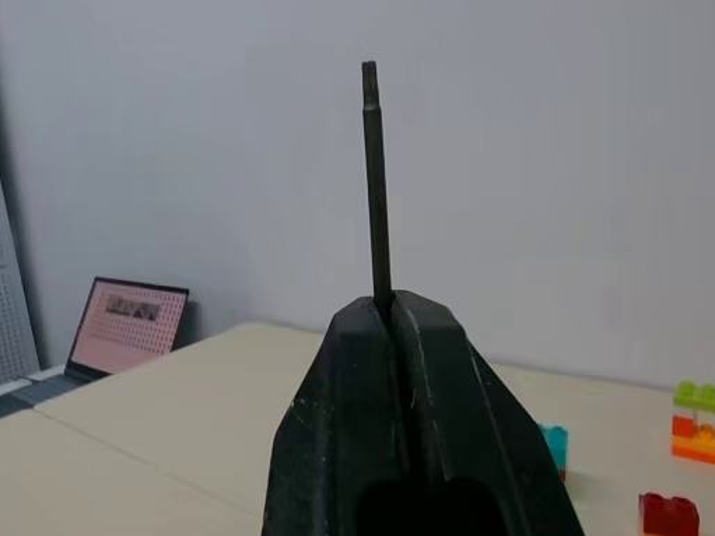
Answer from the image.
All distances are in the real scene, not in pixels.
- I want to know how far point 686,375 is from point 444,347.
- 61.0 cm
- Which is nearer to the camera, would you say: point 444,431 or point 232,288?
- point 444,431
- Compare the depth of point 157,318 and point 444,347; which is closer to the camera?
- point 444,347
- Estimate the distance from the camera to point 98,347.
- 98.8 cm
- Between point 98,347 and point 444,431, how far is it?
- 105.3 cm
- Determine whether point 454,368 or point 686,375 is closer to the camera.
- point 454,368
